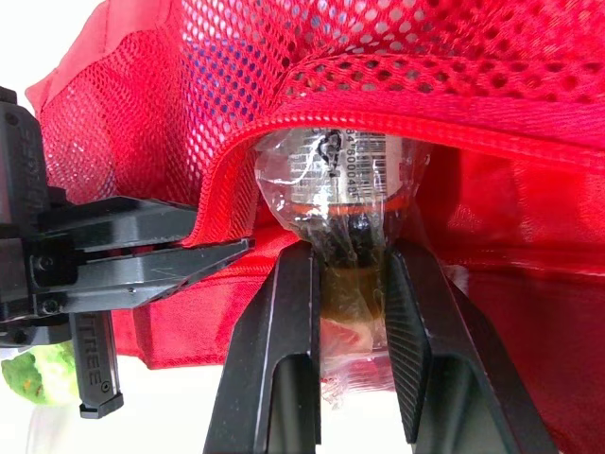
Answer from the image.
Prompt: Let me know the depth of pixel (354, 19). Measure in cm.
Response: 8.2 cm.

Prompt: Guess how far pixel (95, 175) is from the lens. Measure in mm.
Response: Roughly 155 mm.

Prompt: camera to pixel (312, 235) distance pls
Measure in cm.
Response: I'd say 8.2 cm.

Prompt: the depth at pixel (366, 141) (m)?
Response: 0.072 m.

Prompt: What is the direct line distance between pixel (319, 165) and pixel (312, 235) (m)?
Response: Straight line: 0.016 m.

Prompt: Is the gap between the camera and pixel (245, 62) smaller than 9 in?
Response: Yes.

